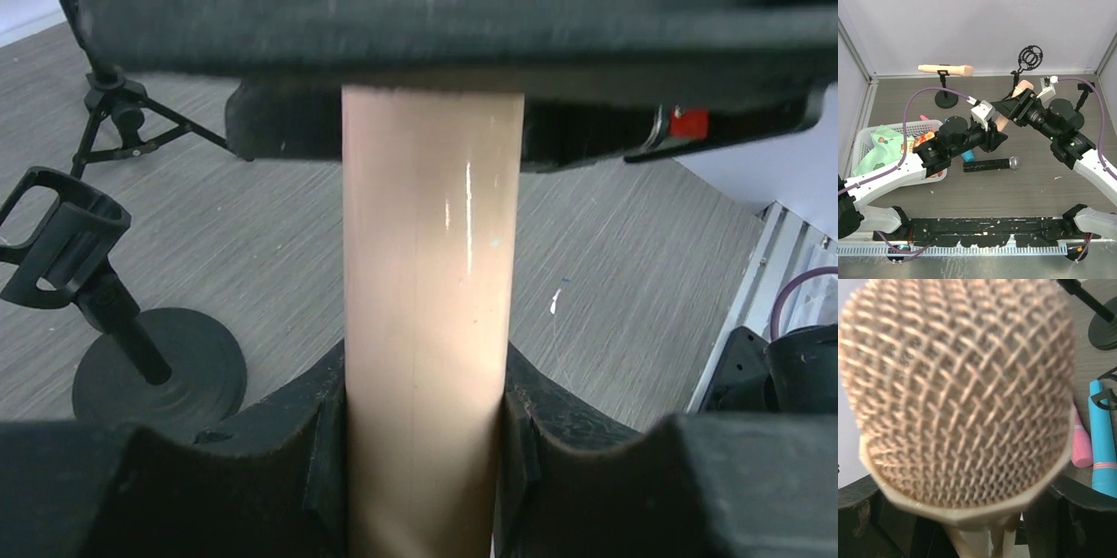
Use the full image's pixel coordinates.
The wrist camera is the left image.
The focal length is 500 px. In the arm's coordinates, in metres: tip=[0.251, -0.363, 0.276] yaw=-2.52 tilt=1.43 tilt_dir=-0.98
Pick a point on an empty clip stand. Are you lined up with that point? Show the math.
Empty clip stand: pixel (55, 238)
Where the gripper would land, going straight down: (423, 341)
Gap right in the picture ≈ -0.131 m
Gap up in the picture ≈ 0.046 m
Picture right, in the arm's axes = (cos(yaw), sin(yaw)) = (cos(-2.52), sin(-2.52)) = (-0.813, -0.582)
Picture up, in the arm's axes = (-sin(yaw), cos(yaw)) = (0.582, -0.813)
Move = gap right × picture right + gap up × picture up = -0.131 × (-0.813, -0.582) + 0.046 × (0.582, -0.813) = (0.133, 0.039) m
Goal = tip + move = (0.251, -0.363) + (0.133, 0.039) = (0.384, -0.324) m
Distance to move = √(0.133² + 0.039²) = 0.139 m
Lined up (within 0.02 m)? 0.139 ≥ 0.02, so no
